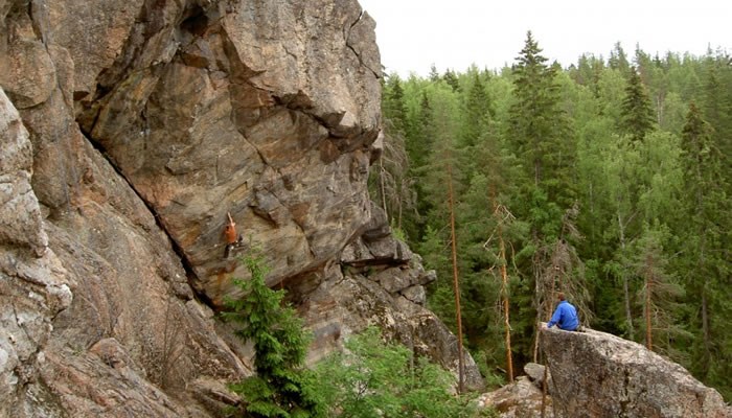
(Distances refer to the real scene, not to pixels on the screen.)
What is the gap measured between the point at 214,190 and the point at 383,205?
62.1ft

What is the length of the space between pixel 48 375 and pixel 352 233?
14.4 m

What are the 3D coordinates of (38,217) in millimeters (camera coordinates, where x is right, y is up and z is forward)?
(-3432, -93, 6965)

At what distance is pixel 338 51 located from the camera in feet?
61.5

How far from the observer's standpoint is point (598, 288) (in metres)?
34.0

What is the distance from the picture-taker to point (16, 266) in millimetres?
6641

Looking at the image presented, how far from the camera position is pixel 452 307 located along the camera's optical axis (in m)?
31.2

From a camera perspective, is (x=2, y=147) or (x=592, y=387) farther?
(x=592, y=387)

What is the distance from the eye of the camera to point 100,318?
10.9 m

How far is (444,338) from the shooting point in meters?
28.6

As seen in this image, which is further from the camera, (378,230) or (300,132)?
(378,230)

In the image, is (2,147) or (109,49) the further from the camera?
(109,49)

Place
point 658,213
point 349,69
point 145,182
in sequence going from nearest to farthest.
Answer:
point 145,182
point 349,69
point 658,213

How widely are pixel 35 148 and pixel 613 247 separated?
3144cm

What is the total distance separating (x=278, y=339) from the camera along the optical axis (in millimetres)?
11789

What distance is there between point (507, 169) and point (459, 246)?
4627mm

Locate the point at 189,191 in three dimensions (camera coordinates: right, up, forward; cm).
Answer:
(-432, 42, 1631)

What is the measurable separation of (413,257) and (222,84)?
16811mm

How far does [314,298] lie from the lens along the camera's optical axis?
23.9 m

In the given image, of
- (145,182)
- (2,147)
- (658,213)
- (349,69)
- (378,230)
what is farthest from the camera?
(658,213)

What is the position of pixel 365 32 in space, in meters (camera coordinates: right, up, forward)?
(-0.02, 5.35, 20.22)

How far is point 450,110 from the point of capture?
48094 millimetres

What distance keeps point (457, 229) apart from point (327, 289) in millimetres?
10175
